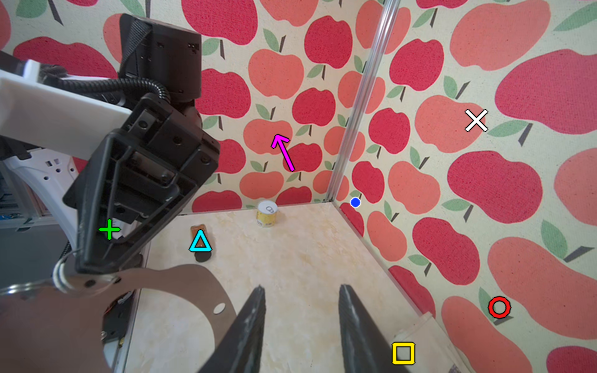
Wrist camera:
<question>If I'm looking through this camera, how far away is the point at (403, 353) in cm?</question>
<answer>Around 42.9 centimeters.</answer>
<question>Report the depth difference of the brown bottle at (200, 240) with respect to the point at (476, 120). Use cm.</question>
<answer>Around 8.5 centimeters.</answer>
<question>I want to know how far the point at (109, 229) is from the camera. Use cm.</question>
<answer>Around 11.3 centimeters.</answer>
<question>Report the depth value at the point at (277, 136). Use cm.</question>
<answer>Around 80.4 centimeters.</answer>
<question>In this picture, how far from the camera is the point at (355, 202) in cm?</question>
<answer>Around 91.4 centimeters.</answer>
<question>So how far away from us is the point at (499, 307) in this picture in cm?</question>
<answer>Around 48.5 centimeters.</answer>
